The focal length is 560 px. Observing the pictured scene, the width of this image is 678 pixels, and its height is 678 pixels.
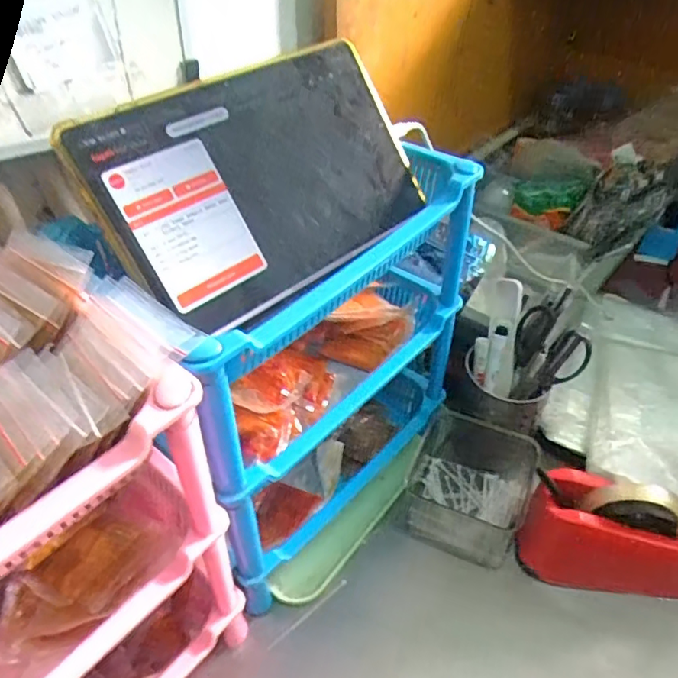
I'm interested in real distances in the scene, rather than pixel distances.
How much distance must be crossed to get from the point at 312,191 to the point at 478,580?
0.409 meters

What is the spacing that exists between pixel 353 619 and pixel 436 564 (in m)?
0.101

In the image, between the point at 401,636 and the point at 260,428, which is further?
the point at 401,636

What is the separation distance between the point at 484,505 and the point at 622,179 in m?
0.496

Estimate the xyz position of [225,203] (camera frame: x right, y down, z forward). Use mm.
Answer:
(-79, -95, 391)

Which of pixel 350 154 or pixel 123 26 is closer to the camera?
pixel 123 26

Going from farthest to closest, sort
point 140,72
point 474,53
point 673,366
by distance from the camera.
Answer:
1. point 474,53
2. point 673,366
3. point 140,72

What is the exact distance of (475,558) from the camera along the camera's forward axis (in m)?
0.570

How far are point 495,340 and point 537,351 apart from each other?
0.147 feet

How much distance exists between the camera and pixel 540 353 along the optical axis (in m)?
0.592

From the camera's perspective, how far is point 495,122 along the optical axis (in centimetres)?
113.5

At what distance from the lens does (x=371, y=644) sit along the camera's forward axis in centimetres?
51.6

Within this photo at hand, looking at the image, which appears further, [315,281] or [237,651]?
[237,651]

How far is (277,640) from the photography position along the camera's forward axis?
511 mm

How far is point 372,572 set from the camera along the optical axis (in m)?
0.567

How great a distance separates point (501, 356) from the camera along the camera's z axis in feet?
2.013

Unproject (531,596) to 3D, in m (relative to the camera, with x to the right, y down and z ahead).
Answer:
(0.187, 0.251, 0.544)

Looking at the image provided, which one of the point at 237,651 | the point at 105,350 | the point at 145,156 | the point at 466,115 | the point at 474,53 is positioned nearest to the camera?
the point at 105,350

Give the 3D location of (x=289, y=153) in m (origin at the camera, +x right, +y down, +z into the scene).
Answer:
(-0.038, -0.142, 0.424)

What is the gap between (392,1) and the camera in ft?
2.090

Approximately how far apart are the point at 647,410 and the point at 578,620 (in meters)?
0.247

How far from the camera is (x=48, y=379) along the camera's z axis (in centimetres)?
29.4

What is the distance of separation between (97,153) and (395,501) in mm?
448
